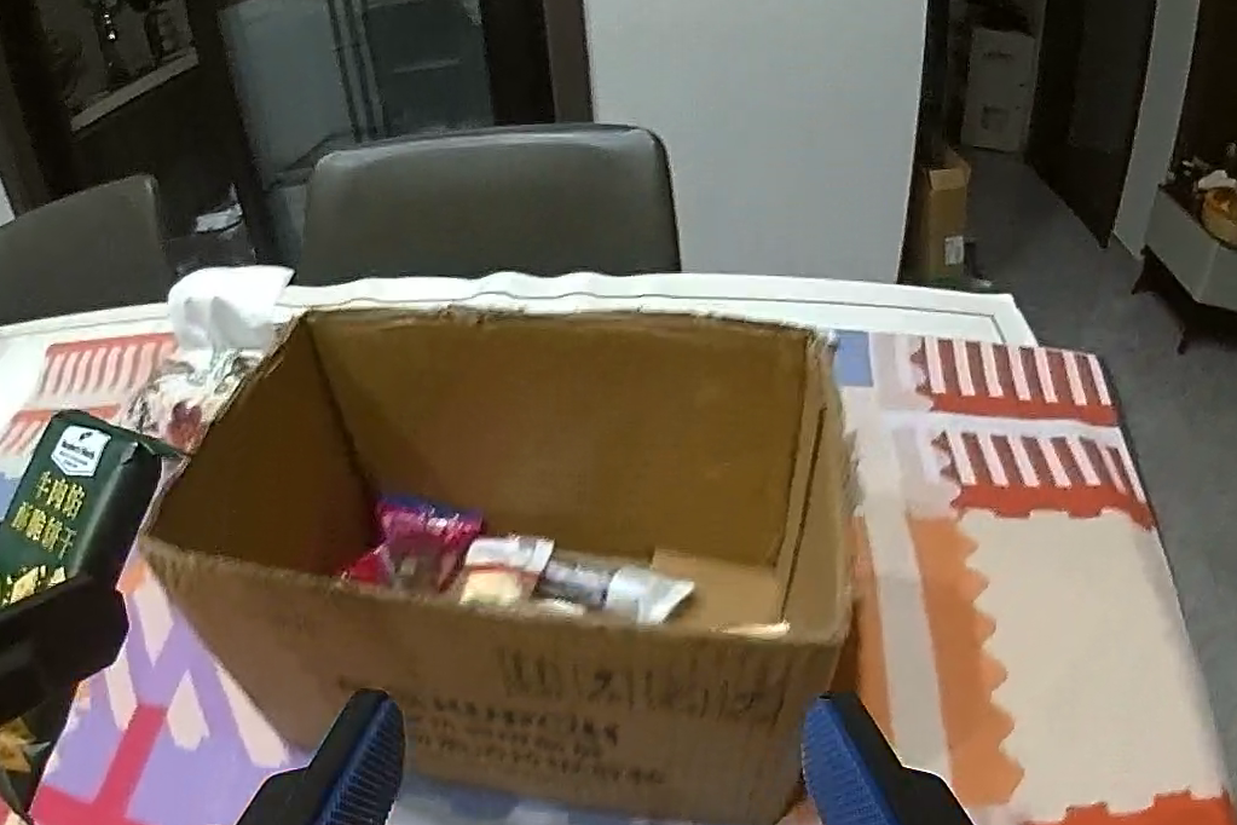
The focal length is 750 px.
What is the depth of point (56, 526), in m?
0.12
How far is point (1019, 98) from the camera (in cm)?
263.9
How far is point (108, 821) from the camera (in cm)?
29.5
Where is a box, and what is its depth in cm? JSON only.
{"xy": [545, 707], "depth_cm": 22.8}
